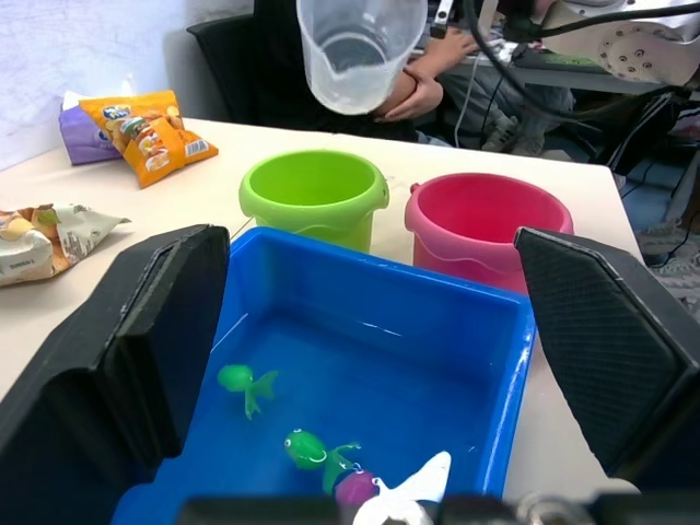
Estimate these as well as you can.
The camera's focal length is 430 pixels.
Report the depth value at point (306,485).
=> Close to 8.7 in.
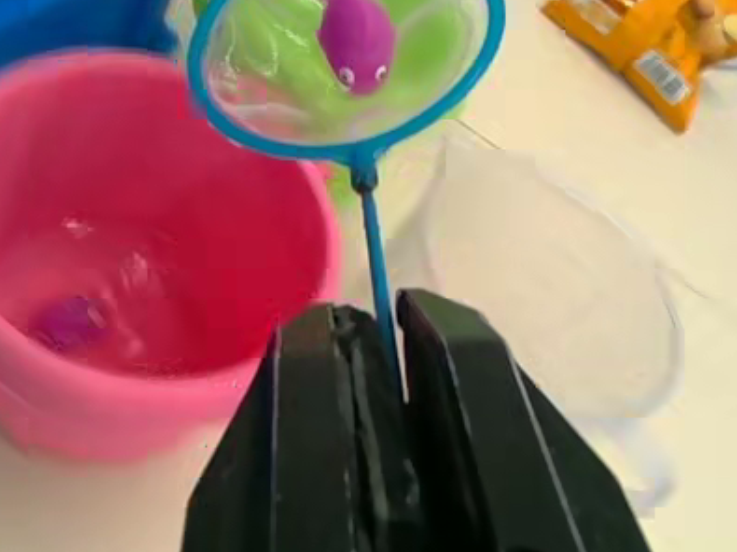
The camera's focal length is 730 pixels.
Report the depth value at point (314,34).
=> Close to 6.9 in.
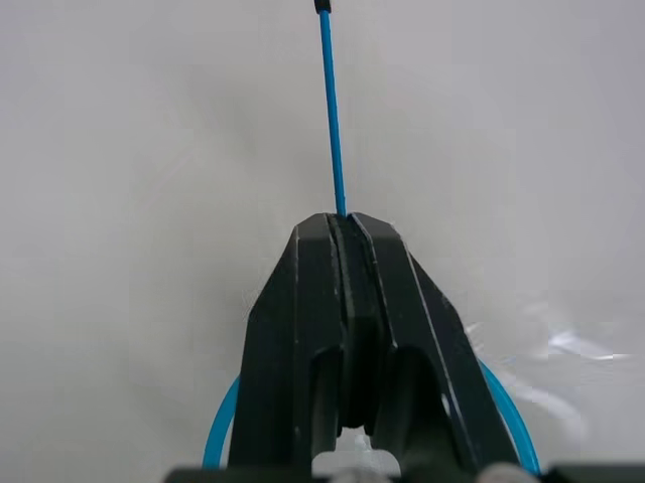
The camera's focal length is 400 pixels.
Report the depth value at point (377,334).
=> Close to 2.4 in.
